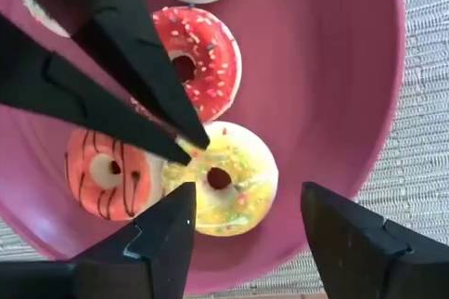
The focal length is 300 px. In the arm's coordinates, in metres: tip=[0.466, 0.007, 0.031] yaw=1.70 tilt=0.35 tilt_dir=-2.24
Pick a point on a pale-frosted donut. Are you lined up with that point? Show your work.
Pale-frosted donut: pixel (232, 171)
Spot straight below the gripper: (260, 193)
Offset right in the picture ≈ -0.011 m
Offset up in the picture ≈ 0.008 m
Picture right, in the arm's axes = (cos(yaw), sin(yaw)) = (cos(1.70), sin(1.70)) = (-0.129, 0.992)
Picture up, in the arm's axes = (-sin(yaw), cos(yaw)) = (-0.992, -0.129)
Move = offset right * picture right + offset up * picture up = -0.011 * (-0.129, 0.992) + 0.008 * (-0.992, -0.129) = (-0.007, -0.012) m
Target = tip + move = (0.466, 0.007) + (-0.007, -0.012) = (0.459, -0.005) m
Distance to move = sqrt((-0.007)^2 + (-0.012)^2) = 0.014 m
Lined up (within 0.02 m)? 0.014 < 0.02, so yes
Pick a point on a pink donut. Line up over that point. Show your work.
Pink donut: pixel (195, 35)
Spot straight below the gripper: (260, 193)
Offset right in the picture ≈ -0.026 m
Offset up in the picture ≈ 0.062 m
Picture right, in the arm's axes = (cos(yaw), sin(yaw)) = (cos(1.70), sin(1.70)) = (-0.129, 0.992)
Picture up, in the arm's axes = (-sin(yaw), cos(yaw)) = (-0.992, -0.129)
Move = offset right * picture right + offset up * picture up = -0.026 * (-0.129, 0.992) + 0.062 * (-0.992, -0.129) = (-0.058, -0.034) m
Target = tip + move = (0.466, 0.007) + (-0.058, -0.034) = (0.408, -0.027) m
Distance to move = sqrt((-0.058)^2 + (-0.034)^2) = 0.067 m
Lined up before the move (within 0.02 m)? 0.067 >= 0.02, so no
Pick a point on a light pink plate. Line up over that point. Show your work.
Light pink plate: pixel (318, 29)
Spot straight below the gripper: (260, 193)
Offset right in the picture ≈ 0.021 m
Offset up in the picture ≈ 0.066 m
Picture right, in the arm's axes = (cos(yaw), sin(yaw)) = (cos(1.70), sin(1.70)) = (-0.129, 0.992)
Picture up, in the arm's axes = (-sin(yaw), cos(yaw)) = (-0.992, -0.129)
Move = offset right * picture right + offset up * picture up = 0.021 * (-0.129, 0.992) + 0.066 * (-0.992, -0.129) = (-0.068, 0.012) m
Target = tip + move = (0.466, 0.007) + (-0.068, 0.012) = (0.398, 0.019) m
Distance to move = sqrt((-0.068)^2 + 0.012^2) = 0.069 m
Lined up before the move (within 0.02 m)? 0.069 >= 0.02, so no
